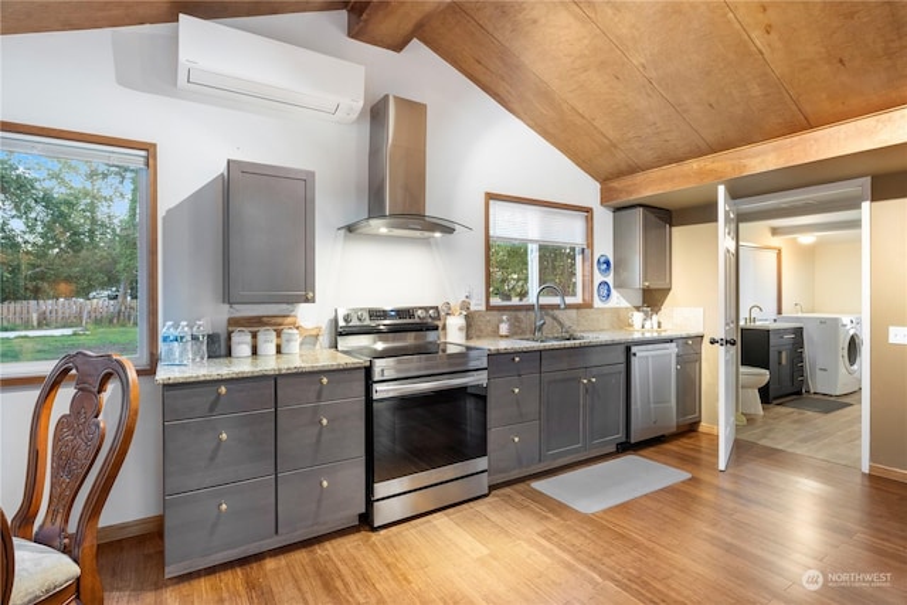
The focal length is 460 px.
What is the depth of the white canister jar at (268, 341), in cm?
270.1
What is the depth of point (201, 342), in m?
2.527
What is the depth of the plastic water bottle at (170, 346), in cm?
243.8
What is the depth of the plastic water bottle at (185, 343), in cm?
244.9
